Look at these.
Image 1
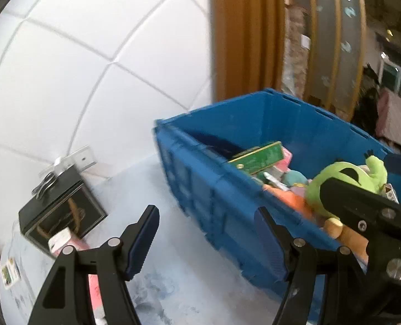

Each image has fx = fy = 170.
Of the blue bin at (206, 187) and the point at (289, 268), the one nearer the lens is the point at (289, 268).
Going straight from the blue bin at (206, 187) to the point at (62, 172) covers forty-eight centimetres.
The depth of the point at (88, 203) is forty-two centimetres.
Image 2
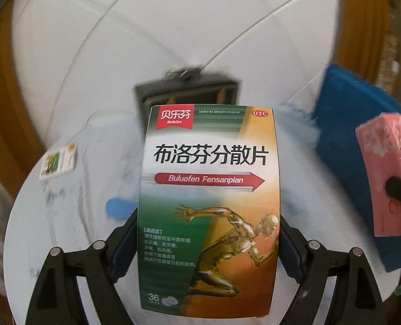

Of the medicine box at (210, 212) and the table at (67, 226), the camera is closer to the medicine box.
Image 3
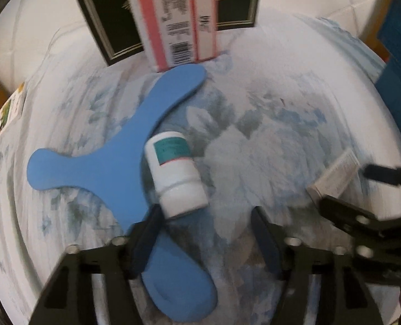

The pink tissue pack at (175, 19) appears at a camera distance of thirteen centimetres.
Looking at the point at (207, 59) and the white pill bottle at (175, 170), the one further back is the point at (207, 59).
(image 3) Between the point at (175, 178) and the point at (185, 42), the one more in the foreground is the point at (175, 178).
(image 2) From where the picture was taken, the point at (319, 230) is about twenty-eight centimetres away.
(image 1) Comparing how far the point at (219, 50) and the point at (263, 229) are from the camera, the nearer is the point at (263, 229).
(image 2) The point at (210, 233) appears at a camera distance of nine centimetres.
